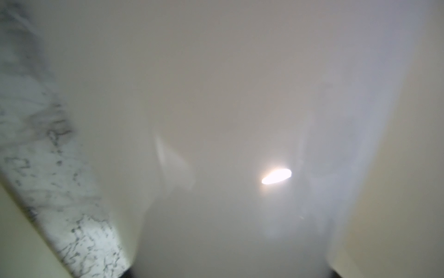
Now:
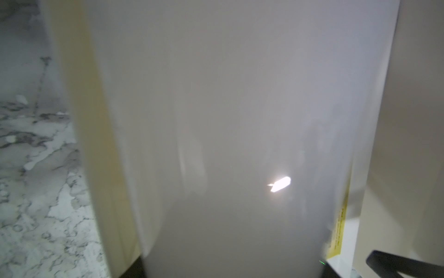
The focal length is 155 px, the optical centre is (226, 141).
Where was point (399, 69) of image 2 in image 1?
out of view
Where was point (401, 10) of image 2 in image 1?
out of view
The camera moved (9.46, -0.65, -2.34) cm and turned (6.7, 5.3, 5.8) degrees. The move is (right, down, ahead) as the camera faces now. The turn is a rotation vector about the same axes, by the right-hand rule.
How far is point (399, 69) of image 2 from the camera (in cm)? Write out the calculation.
In image 1: out of view, so can't triangulate
Depth ≈ 12.9 cm
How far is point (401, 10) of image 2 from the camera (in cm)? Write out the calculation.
In image 1: out of view, so can't triangulate
Depth ≈ 12.1 cm
